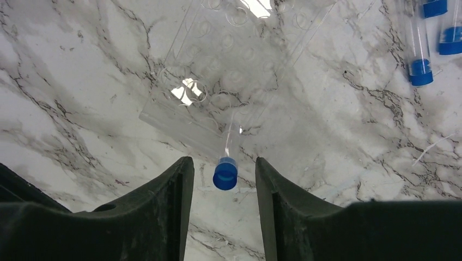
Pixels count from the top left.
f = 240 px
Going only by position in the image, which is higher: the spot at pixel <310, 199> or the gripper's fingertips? In the image, the gripper's fingertips appear higher than the spot at pixel <310, 199>.
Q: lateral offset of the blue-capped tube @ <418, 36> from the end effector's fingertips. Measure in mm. Just about 137 mm right.
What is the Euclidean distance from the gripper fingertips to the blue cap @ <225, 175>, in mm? My estimate: 25 mm.
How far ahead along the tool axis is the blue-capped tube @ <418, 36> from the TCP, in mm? 77 mm more.
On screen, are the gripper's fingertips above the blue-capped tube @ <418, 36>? No.
